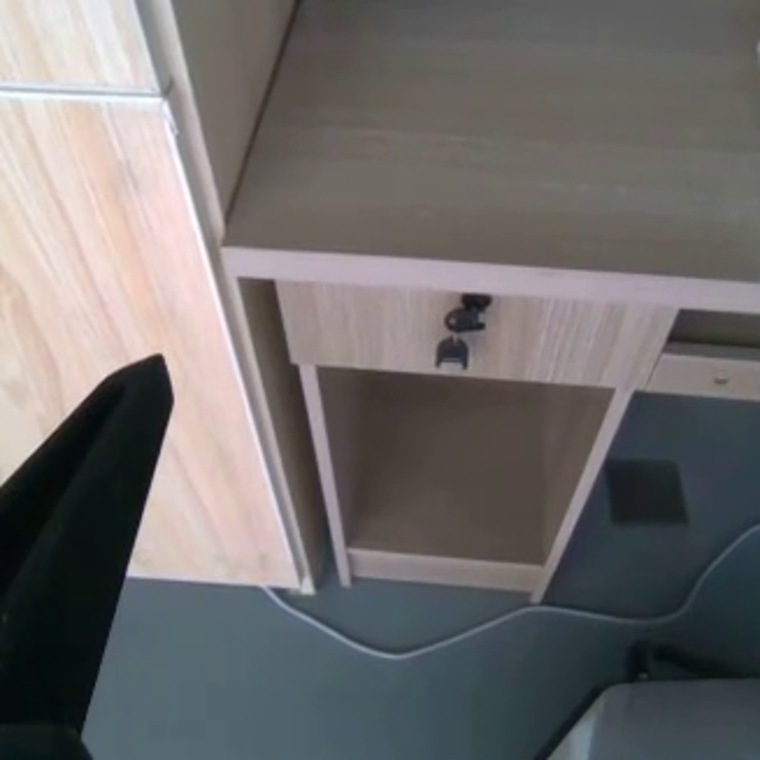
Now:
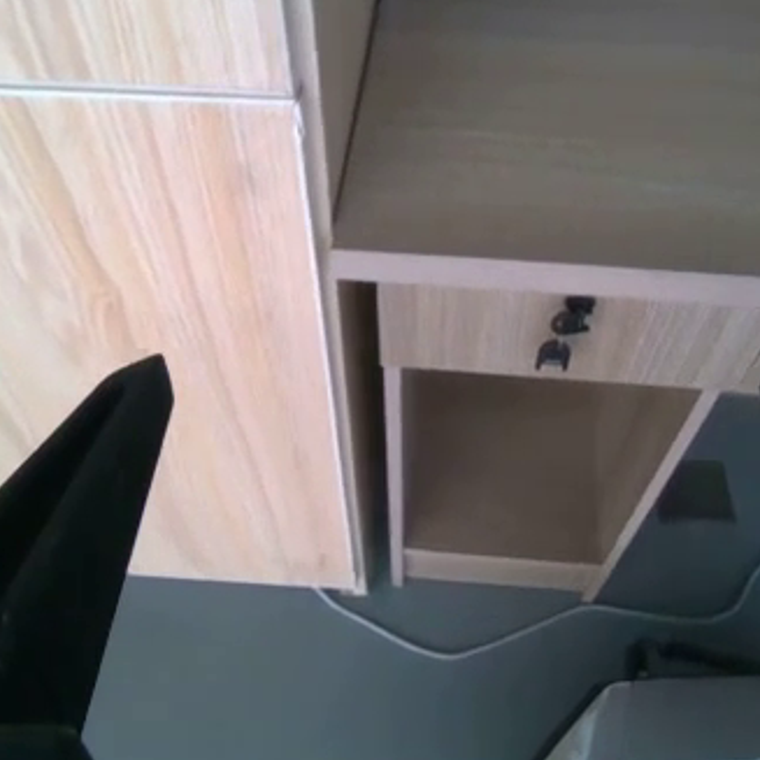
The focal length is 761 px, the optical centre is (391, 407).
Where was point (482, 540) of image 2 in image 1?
[425, 539]
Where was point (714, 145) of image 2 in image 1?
[617, 144]
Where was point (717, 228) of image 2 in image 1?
[608, 227]
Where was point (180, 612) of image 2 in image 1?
[128, 611]
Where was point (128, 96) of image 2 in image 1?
[0, 93]
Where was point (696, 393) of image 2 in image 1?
[610, 392]
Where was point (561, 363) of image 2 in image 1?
[461, 361]
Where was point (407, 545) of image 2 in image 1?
[350, 544]
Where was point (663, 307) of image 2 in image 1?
[559, 305]
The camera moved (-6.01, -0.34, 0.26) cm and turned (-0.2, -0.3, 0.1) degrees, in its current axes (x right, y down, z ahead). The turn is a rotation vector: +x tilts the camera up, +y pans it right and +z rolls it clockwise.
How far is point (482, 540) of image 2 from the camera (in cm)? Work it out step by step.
Match in image 1: (425, 539)
Lens distortion: small
Without the rotation = (425, 539) rotated by (0.2, 0.3, -0.1) degrees = (429, 536)
Disparity in x = 429 - 482 = -53 px
Pixels from centre = 429 - 391 = 38 px
Depth = (focal length * move right - pixels from centre * move ahead) / disparity = (761 * (-6.01) - 38 * 0.26) / (-53) = (-4573.61 - 9.88) / (-53) = -4583.49 / (-53) = 86.5 cm
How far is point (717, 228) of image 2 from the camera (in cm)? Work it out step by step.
Match in image 1: (608, 227)
Lens distortion: small
Without the rotation = (608, 227) rotated by (0.2, 0.3, -0.1) degrees = (612, 224)
Disparity in x = 612 - 717 = -105 px
Pixels from centre = 612 - 391 = 221 px
Depth = (focal length * move right - pixels from centre * move ahead) / disparity = (761 * (-6.01) - 221 * 0.26) / (-105) = (-4573.61 - 57.46) / (-105) = -4631.07 / (-105) = 44.1 cm
